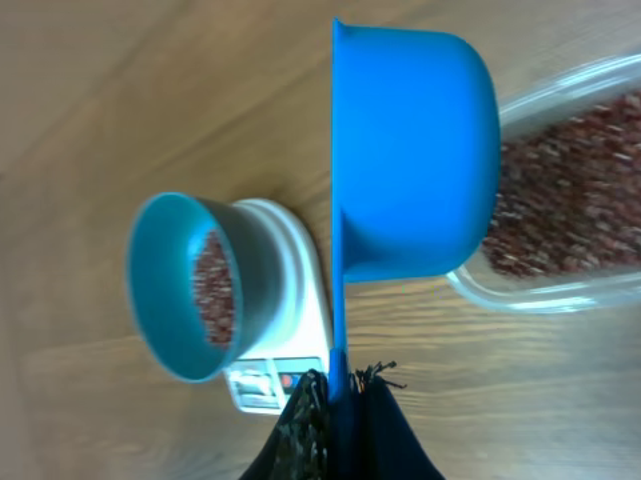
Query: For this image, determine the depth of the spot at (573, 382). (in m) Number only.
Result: 0.281
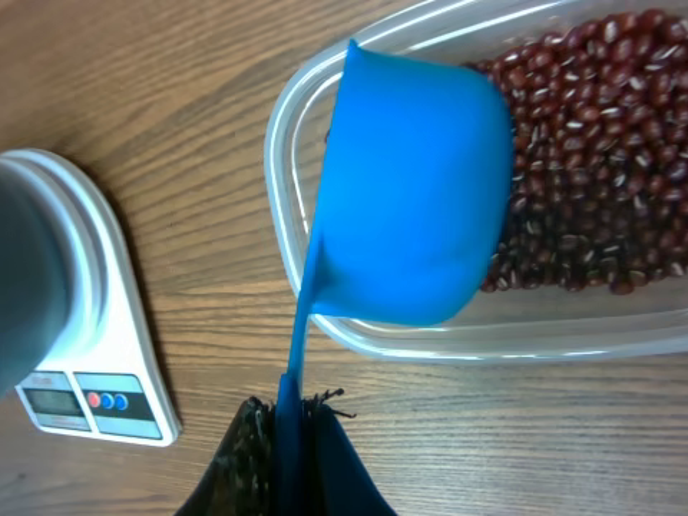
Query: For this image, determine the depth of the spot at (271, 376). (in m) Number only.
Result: 0.289
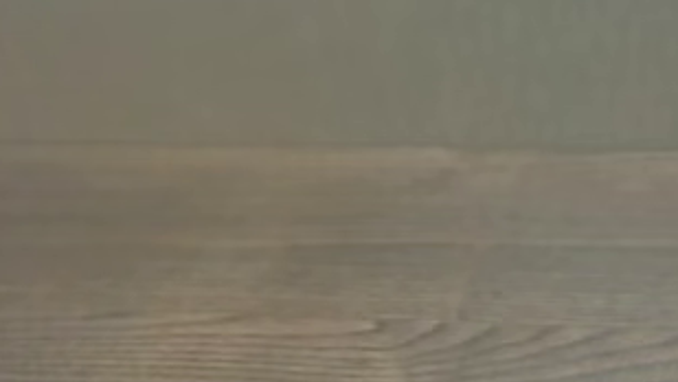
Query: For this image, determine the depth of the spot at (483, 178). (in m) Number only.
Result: 0.557
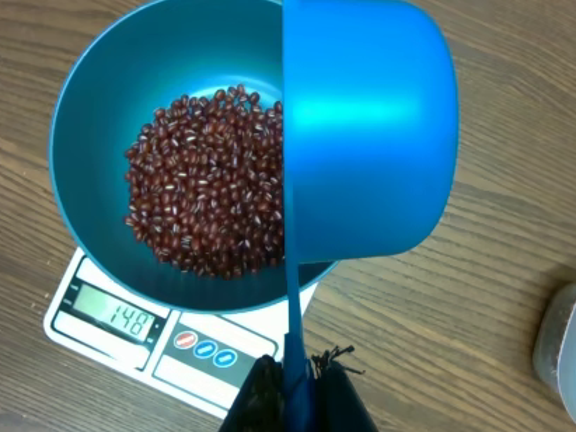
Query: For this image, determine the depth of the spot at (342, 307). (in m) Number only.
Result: 0.327
